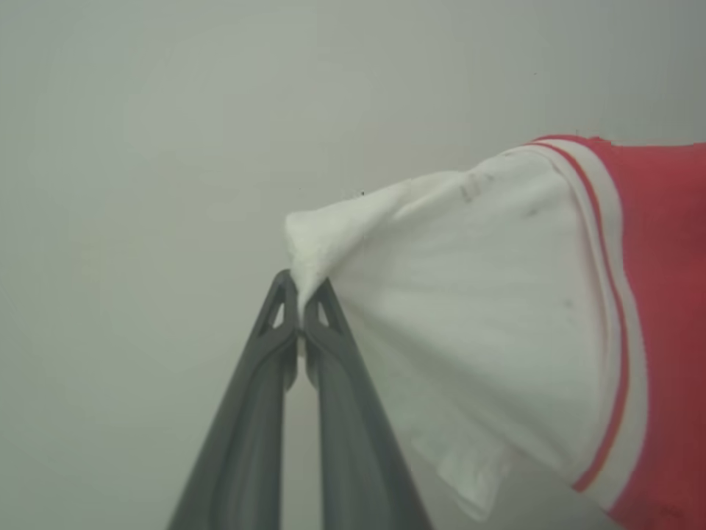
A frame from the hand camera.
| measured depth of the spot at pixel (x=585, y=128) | 55.2 cm |
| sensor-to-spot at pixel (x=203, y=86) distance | 43.6 cm |
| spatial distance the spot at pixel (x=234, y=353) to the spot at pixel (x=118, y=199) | 24.4 cm |
